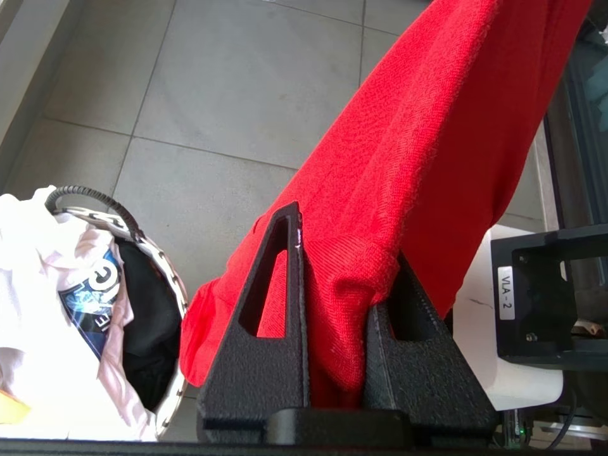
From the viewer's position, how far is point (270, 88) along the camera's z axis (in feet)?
4.02

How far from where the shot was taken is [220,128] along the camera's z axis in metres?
1.14

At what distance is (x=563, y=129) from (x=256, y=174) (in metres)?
1.02

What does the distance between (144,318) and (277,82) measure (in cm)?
86.8

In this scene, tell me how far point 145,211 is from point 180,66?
469mm

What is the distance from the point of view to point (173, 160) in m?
1.06

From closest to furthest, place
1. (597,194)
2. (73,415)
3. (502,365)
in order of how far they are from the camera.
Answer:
(502,365), (73,415), (597,194)

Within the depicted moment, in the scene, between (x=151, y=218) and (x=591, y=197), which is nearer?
(x=151, y=218)

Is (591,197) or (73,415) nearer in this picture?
(73,415)

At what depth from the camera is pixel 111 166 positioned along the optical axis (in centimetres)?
101.9

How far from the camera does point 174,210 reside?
101.4cm

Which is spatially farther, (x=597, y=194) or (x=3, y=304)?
(x=597, y=194)

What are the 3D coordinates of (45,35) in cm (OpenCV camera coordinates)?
(-64.5, -48.1, 100.2)

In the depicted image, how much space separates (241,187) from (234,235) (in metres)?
0.14

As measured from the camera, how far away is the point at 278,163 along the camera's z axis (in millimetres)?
1137

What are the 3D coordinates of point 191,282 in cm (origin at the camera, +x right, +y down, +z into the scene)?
(-26.3, 12.6, 95.2)

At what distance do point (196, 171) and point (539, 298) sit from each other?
2.993ft

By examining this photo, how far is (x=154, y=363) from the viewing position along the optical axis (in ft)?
2.02

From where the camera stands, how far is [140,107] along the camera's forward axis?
1101mm

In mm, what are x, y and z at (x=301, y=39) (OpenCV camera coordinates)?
(-8, -606, 1329)

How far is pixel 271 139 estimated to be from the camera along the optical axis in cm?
116.2

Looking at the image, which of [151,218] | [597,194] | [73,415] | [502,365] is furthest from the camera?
[597,194]

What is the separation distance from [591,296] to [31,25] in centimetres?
156.7
